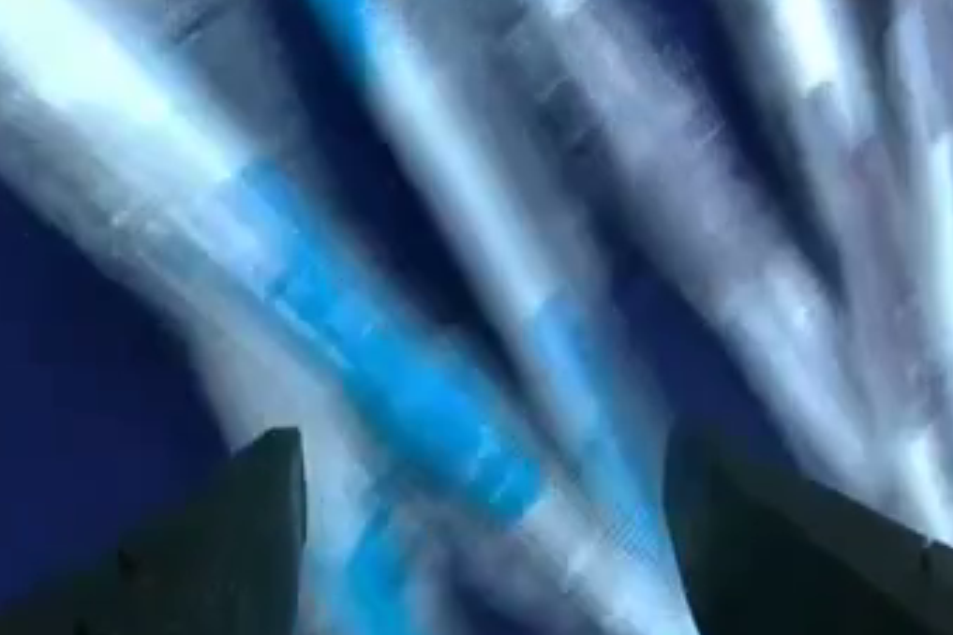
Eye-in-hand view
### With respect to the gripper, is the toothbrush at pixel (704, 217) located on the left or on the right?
right

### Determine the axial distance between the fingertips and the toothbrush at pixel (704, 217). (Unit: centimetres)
4.0

